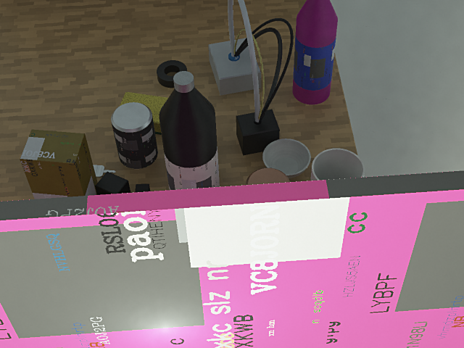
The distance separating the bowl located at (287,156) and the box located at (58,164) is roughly 1.4 ft.
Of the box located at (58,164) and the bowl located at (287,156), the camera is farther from the bowl.
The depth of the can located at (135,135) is 4.4 ft.
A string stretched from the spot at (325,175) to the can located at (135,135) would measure 1.1 ft.
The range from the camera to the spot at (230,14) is 4.8 ft.
